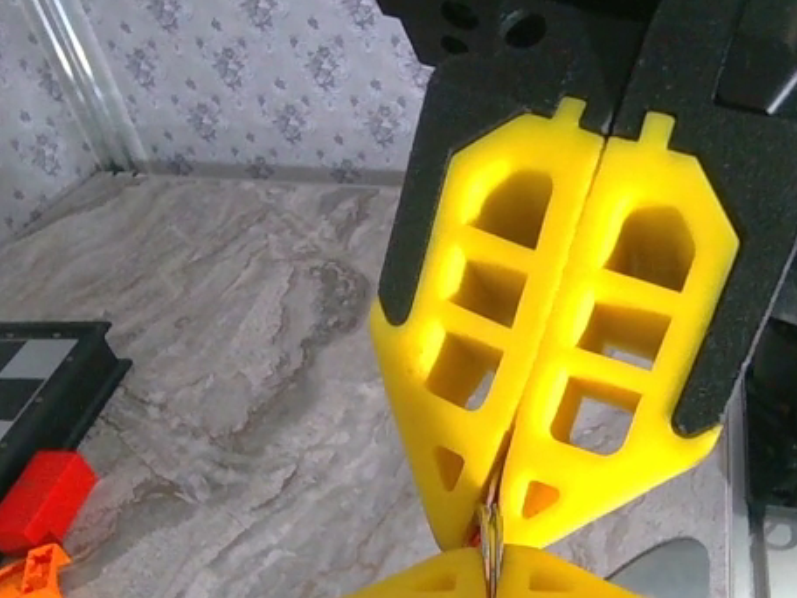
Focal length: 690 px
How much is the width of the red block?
4.0cm
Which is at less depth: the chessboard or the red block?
the red block
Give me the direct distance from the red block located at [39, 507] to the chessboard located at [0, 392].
11.0cm
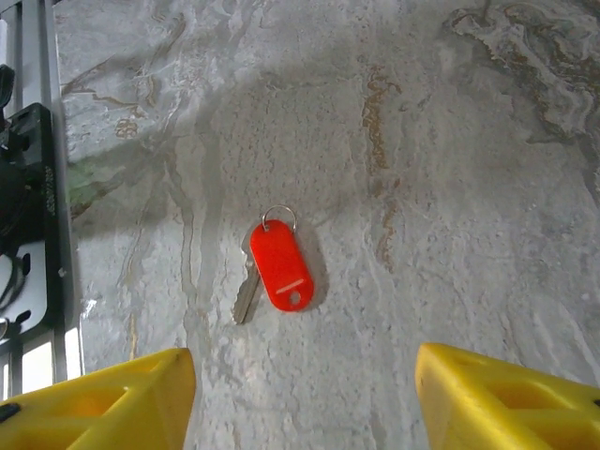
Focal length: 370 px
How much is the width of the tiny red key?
2.2cm
